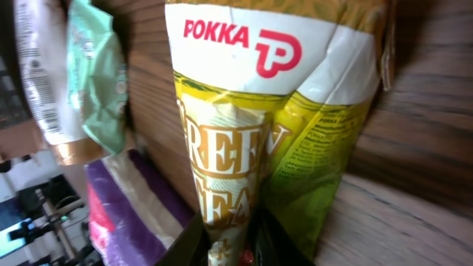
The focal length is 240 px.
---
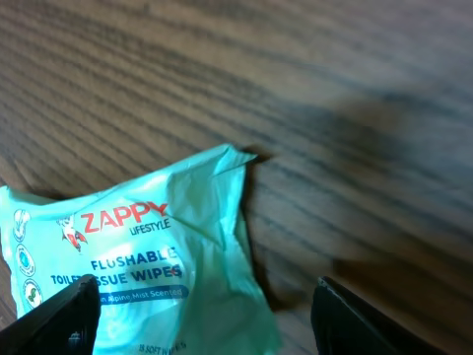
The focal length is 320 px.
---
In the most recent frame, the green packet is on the left.
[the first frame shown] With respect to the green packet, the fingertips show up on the right side of the frame.
